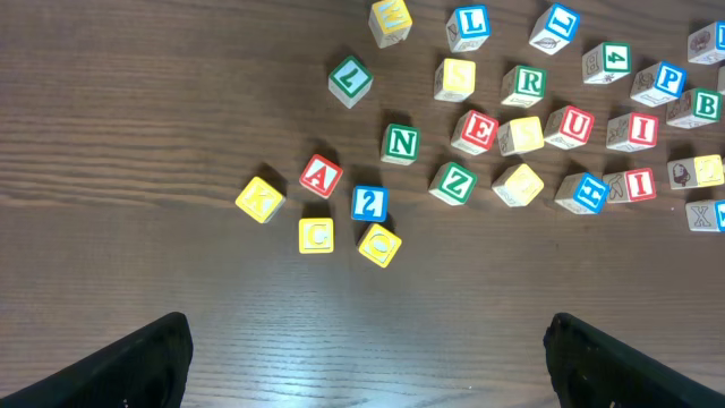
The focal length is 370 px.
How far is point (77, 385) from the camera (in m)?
0.060
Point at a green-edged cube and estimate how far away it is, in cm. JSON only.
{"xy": [351, 78], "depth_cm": 33.2}
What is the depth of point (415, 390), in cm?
35.6
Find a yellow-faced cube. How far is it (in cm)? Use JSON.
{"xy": [261, 200], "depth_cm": 31.8}
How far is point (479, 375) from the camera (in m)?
0.363
